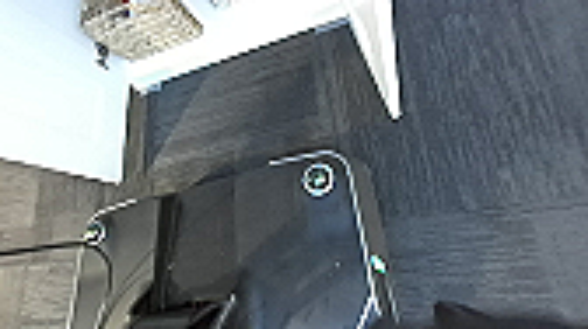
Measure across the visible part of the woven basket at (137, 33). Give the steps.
Real size ≈ 35.6 cm
Opposite edges: (85, 33), (201, 33)
Apparent size = 201 - 85 = 116 px
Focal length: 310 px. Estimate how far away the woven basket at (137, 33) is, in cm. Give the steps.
Depth = focal length · real size / apparent size = 310 · 35.6 / 116 = 95.1 cm
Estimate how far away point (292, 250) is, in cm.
51.6
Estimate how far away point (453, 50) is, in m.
0.777
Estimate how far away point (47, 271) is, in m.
1.105
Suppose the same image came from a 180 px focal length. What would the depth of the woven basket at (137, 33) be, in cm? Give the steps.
Depth = focal length · real size / apparent size = 180 · 35.6 / 116 = 55.2 cm
